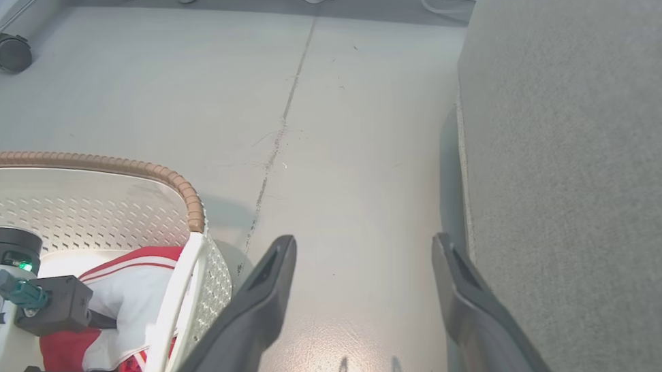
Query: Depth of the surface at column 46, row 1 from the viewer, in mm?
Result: 701 millimetres from the camera.
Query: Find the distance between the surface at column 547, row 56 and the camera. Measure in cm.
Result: Close to 17.8 centimetres.
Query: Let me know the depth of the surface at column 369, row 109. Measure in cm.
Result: Roughly 52.2 centimetres from the viewpoint.
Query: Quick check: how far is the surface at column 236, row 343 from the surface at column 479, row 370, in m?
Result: It's about 0.051 metres.
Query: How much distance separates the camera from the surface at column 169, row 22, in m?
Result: Around 0.660 metres.
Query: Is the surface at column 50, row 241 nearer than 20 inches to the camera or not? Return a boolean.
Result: True
